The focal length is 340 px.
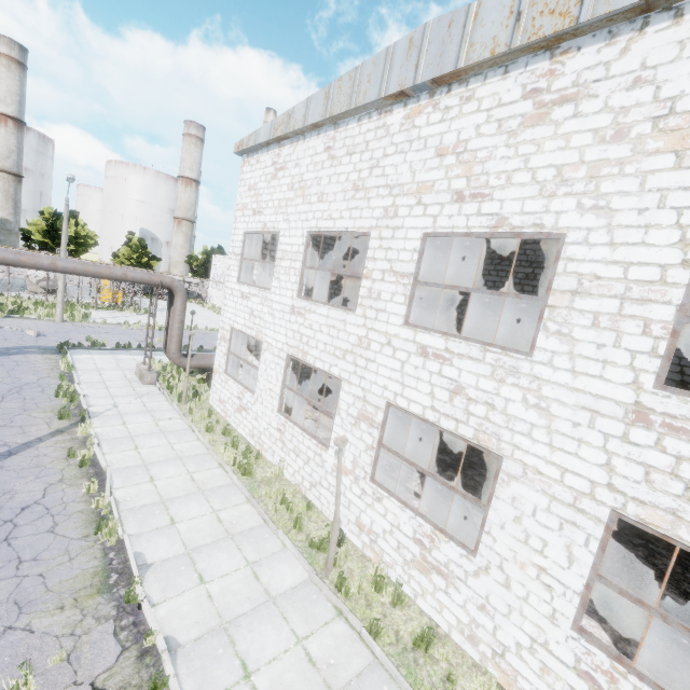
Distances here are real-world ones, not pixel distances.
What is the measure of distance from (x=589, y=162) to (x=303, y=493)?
10392 millimetres

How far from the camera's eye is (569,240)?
561 centimetres

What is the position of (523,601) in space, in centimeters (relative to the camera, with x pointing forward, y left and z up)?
(593, -307, -440)

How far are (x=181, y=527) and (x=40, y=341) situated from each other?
754 inches

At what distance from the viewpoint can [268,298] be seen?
12492 mm

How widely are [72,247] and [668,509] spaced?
208 ft

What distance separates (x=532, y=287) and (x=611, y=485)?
37.2ft

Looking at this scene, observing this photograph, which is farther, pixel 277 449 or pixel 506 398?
pixel 277 449

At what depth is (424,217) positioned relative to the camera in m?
7.70

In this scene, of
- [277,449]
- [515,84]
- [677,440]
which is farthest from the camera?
[277,449]

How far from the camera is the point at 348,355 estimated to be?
933cm

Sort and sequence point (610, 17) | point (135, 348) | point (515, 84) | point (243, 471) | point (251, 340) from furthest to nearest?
point (135, 348)
point (251, 340)
point (243, 471)
point (515, 84)
point (610, 17)

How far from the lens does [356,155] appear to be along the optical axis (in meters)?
9.38

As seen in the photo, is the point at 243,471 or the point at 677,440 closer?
the point at 677,440

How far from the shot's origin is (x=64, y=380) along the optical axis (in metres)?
15.4

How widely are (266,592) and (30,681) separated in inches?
142

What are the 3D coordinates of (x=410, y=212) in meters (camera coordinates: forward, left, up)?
(7.98, -1.51, 3.06)

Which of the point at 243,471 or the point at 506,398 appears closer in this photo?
the point at 506,398

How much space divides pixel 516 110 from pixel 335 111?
17.2ft

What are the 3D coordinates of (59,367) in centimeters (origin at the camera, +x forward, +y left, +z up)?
(1702, 1406, -109)

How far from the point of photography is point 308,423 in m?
13.1

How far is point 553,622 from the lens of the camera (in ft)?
18.3

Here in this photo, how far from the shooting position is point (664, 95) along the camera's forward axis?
15.8 feet
